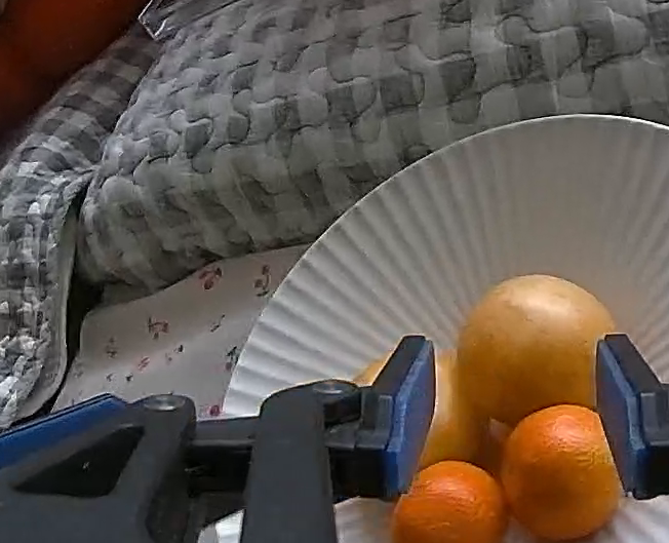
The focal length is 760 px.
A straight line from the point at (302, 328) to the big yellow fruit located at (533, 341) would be 10.9 centimeters long.
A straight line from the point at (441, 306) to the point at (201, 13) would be 28.8 centimeters long.
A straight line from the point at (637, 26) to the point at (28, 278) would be 37.8 centimeters long.
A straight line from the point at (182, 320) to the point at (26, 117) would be 29.6 centimeters long.
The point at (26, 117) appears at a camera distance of 59.7 centimeters.
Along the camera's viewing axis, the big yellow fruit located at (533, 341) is 21.7 centimeters out.
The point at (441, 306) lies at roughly 28.4 centimeters from the camera.
